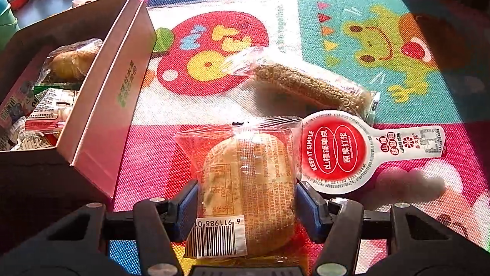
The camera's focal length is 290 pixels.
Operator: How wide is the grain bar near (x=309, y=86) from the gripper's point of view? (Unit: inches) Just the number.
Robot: 1.1
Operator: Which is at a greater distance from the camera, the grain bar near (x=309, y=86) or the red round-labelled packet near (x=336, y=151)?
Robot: grain bar
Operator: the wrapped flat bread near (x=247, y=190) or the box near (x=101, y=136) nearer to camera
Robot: wrapped flat bread
